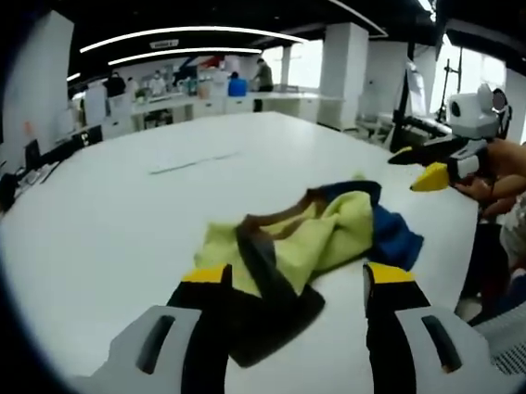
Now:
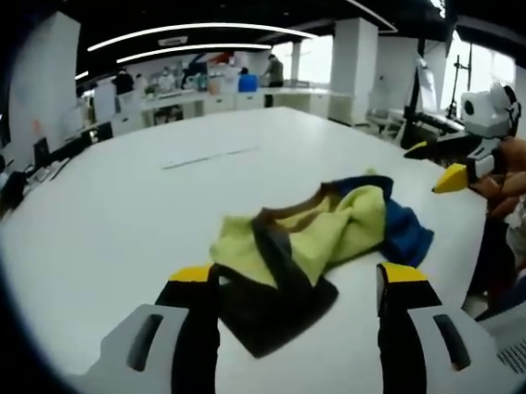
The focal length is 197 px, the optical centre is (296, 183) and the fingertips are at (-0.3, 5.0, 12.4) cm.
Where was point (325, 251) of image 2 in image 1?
[310, 259]
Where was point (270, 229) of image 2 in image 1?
[254, 237]
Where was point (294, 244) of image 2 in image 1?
[279, 252]
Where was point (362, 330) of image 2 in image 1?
[349, 338]
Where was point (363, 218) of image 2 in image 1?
[349, 224]
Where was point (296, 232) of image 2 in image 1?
[281, 239]
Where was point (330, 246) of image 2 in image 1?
[316, 253]
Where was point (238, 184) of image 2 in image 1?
[224, 190]
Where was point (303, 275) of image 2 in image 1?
[287, 284]
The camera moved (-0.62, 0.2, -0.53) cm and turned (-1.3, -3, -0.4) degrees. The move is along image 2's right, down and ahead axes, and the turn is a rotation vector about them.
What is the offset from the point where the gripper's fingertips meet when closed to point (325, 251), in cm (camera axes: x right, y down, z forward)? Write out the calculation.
Match in image 1: (310, 259)
Lens distortion: small
Corrected for the turn = (310, 259) rotated by (1.3, 3, 0.4) degrees = (320, 254)
Parallax in x = 320 − 325 = -5 px, too small to triangulate
Depth ≈ 20.5 cm
Right of the camera ≈ 3.1 cm
Down from the camera ≈ 7.4 cm
Offset = (right, down, depth) − fingertips = (3.1, 7.4, 20.5) − (-0.3, 5.0, 12.4) = (3.4, 2.4, 8.1) cm
If I closed now, would that point be between the fingertips? no
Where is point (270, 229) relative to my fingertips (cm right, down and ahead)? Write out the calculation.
Match in image 1: (254, 237)
Lens distortion: small
Corrected for the turn = (254, 237) rotated by (1.3, 3, 0.4) degrees = (265, 231)
Parallax in x = 265 − 270 = -5 px, too small to triangulate
Depth ≈ 22.5 cm
Right of the camera = (x − centre x) × depth ÷ focal length = (270 − 296) × 22.5 ÷ 197 = -3.0 cm
Down from the camera = (y − centre y) × depth ÷ focal length = (229 − 183) × 22.5 ÷ 197 = 5.3 cm
Offset = (right, down, depth) − fingertips = (-3.0, 5.3, 22.5) − (-0.3, 5.0, 12.4) = (-2.7, 0.3, 10.1) cm
If I closed now, would that point be between the fingertips? no
